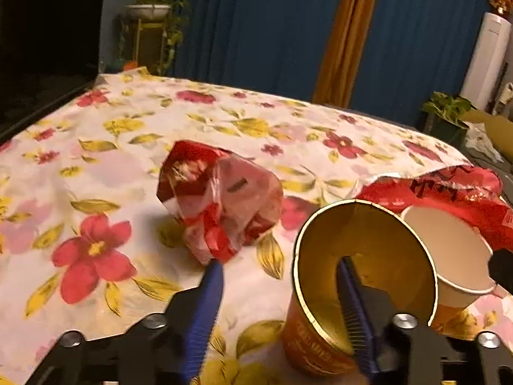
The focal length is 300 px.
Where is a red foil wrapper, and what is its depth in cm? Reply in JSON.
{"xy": [226, 200], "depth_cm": 18.8}
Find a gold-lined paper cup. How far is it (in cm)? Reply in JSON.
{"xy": [393, 261], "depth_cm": 13.5}
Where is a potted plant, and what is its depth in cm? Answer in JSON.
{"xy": [444, 110], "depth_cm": 119.2}
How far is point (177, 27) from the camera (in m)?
1.779
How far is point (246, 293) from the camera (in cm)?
19.1
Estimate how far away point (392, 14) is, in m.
2.463
